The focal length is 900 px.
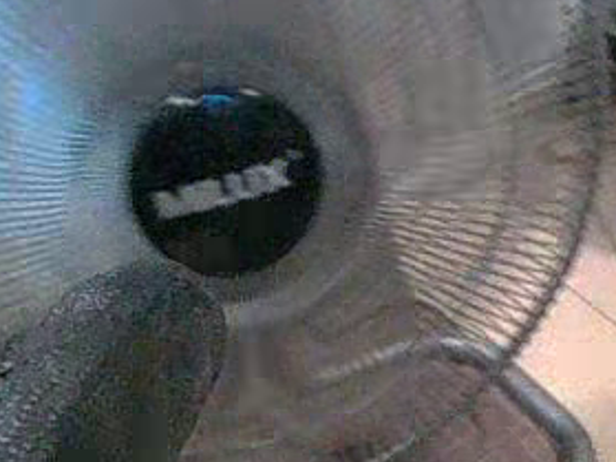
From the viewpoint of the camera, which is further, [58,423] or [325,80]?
[325,80]

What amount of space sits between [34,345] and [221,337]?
32mm

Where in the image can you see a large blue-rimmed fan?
(179, 93)

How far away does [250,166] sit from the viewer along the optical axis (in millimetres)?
396

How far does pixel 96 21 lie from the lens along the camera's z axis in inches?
14.94

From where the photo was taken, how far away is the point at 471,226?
0.463 metres

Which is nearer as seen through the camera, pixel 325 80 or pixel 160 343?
pixel 160 343

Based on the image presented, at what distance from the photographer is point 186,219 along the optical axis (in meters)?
0.396

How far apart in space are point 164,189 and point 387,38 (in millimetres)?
120

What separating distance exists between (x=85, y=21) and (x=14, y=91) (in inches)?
1.60

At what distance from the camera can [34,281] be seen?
0.401 metres

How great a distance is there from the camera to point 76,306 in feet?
0.285

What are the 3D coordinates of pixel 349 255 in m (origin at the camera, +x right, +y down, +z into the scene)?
(0.021, 0.012, 0.443)

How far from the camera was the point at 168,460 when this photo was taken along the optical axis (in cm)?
9.0

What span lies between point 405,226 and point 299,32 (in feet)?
0.366

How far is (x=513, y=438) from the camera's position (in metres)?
0.597

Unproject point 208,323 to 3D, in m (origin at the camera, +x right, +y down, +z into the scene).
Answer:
(-0.011, 0.010, 0.104)

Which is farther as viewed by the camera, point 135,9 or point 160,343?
point 135,9
